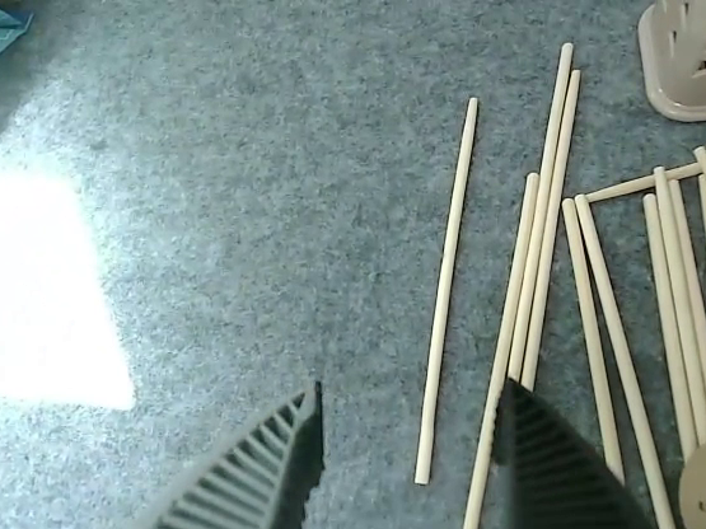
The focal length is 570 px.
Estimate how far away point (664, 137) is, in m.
0.275
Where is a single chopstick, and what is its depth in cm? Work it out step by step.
Location: (448, 281)
Opposite edges: (420, 484), (470, 98)
Span in the image = √((470 − 420)² + (484 − 98)²) = 389 px
True span ≈ 19.2 cm
Distance from the camera = focal length × true span / span in the image = 570 × 19.2 / 389 = 28.1 cm
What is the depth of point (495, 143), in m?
0.290
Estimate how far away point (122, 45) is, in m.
0.356
